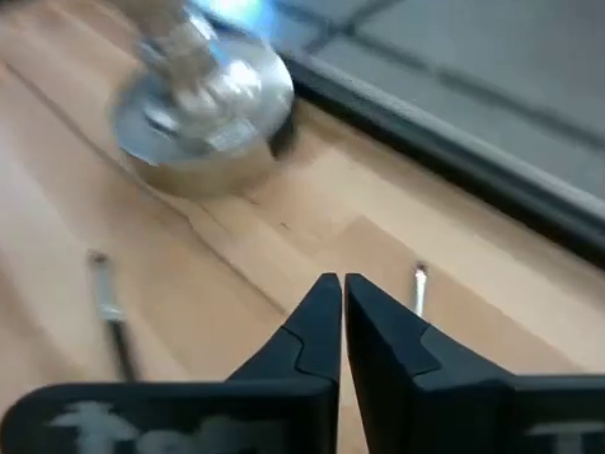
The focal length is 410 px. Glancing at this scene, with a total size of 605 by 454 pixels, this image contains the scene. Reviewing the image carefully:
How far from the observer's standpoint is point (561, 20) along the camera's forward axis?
151.3 centimetres

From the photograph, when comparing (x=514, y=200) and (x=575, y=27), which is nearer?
(x=514, y=200)

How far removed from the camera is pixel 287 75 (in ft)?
0.899

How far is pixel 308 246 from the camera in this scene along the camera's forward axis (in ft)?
0.796

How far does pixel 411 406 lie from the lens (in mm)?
61

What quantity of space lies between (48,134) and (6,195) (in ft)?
0.201

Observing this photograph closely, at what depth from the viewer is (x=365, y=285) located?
0.315ft

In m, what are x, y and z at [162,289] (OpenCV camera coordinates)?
(-0.080, 0.036, 0.238)

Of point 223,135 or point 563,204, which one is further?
point 223,135

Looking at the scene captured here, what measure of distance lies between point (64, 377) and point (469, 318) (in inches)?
8.29

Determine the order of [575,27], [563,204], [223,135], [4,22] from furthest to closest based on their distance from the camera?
1. [575,27]
2. [4,22]
3. [223,135]
4. [563,204]

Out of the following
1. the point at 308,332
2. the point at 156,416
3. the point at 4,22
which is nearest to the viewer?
the point at 156,416

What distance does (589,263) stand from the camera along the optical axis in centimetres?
21.5

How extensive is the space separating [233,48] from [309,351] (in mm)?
257

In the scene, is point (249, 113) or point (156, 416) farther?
point (249, 113)

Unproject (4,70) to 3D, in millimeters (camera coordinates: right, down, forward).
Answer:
(-282, -148, 390)

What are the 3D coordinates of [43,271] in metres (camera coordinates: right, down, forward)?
(-0.159, 0.027, 0.255)

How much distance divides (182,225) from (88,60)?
0.231 m

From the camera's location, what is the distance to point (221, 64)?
26.0cm

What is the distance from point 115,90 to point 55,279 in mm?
179

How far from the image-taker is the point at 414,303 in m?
0.215

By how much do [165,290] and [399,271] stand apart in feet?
0.434

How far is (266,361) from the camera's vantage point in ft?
0.208
